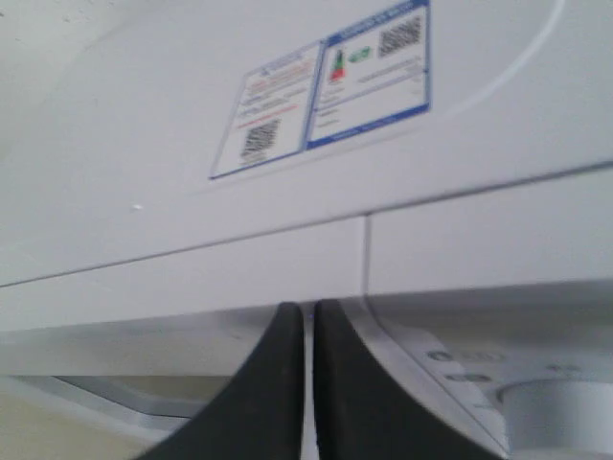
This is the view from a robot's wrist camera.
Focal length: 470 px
Looking through the camera, pixel (600,115) is about 11.1 cm away.
From the look of it, pixel (446,67) is 15.3 cm from the camera.
For pixel (300,102) versus pixel (601,96), closer to the camera is pixel (601,96).
The actual distance between pixel (600,115) and pixel (446,67) is close to 5.3 cm.
In this image, the depth of pixel (469,228) is roughly 11.4 cm.
Pixel (601,96) lies at a distance from pixel (600,120) of about 0.8 cm.
